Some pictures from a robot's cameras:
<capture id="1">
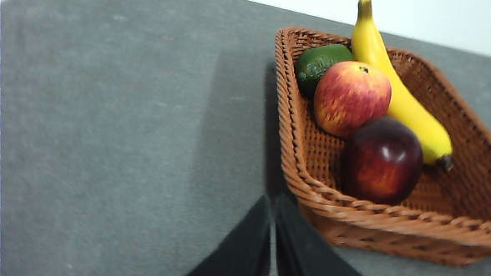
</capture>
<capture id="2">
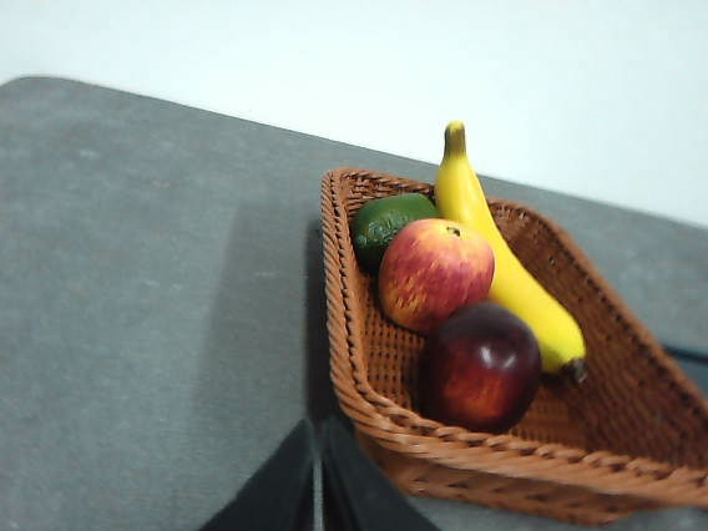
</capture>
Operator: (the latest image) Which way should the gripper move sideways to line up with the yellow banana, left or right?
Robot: Right.
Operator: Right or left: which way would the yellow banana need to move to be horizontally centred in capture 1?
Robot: Left.
